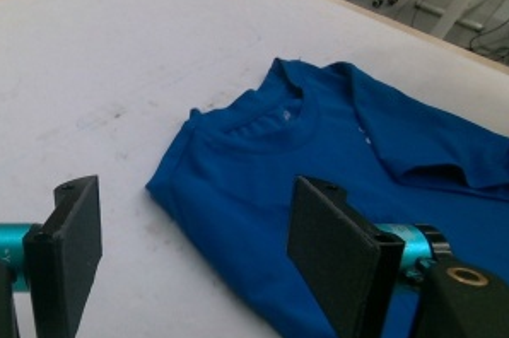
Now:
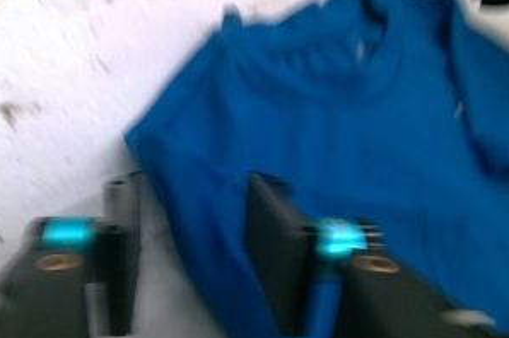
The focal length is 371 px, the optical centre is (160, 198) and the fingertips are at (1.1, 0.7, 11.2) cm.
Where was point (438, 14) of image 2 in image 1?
[341, 79]
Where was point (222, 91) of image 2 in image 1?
[196, 157]
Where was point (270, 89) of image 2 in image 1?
[228, 150]
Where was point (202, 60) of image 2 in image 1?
[181, 141]
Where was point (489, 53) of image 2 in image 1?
[383, 97]
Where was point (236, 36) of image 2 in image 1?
[198, 121]
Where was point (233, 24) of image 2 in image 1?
[195, 114]
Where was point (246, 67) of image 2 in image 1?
[209, 140]
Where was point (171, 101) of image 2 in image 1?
[166, 168]
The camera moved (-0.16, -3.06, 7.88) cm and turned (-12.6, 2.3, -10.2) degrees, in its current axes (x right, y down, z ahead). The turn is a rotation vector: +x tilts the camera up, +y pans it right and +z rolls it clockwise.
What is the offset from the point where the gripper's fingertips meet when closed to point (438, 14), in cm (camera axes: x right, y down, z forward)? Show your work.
In image 1: (341, 79)
Lens distortion: small
With the camera's turn undone = (341, 79) rotated by (12.6, -2.3, 10.2) degrees = (365, 22)
Disparity in x = 365 - 438 = -73 px
Pixels from centre = 365 - 160 = 205 px
Depth = (focal length * move right - pixels from centre * move ahead) / disparity = (371 * (-0.16) - 205 * 7.88) / (-73) = (-59.36 - 1615.4) / (-73) = -1674.76 / (-73) = 22.9 cm
Right of the camera ~ 17.3 cm
Down from the camera ~ -11.5 cm
From the fingertips = (right, down, depth) - fingertips = (17.3, -11.5, 22.9) - (1.1, 0.7, 11.2) = (16.2, -12.2, 11.7) cm
Between the fingers? no
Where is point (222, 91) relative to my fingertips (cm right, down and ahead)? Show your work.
In image 1: (196, 157)
Lens distortion: small
With the camera's turn undone = (196, 157) rotated by (12.6, -2.3, 10.2) degrees = (197, 78)
Disparity in x = 197 - 222 = -25 px
Pixels from centre = 197 - 160 = 37 px
Depth = (focal length * move right - pixels from centre * move ahead) / disparity = (371 * (-0.16) - 37 * 7.88) / (-25) = (-59.36 - 291.56) / (-25) = -350.92 / (-25) = 14.0 cm
Right of the camera = (x - centre x) * depth / focal length = (222 - 160) * 14.0 / 371 = 2.3 cm
Down from the camera = (y - centre y) * depth / focal length = (91 - 198) * 14.0 / 371 = -4.0 cm
From the fingertips = (right, down, depth) - fingertips = (2.3, -4.0, 14.0) - (1.1, 0.7, 11.2) = (1.2, -4.7, 2.8) cm
Between the fingers? no
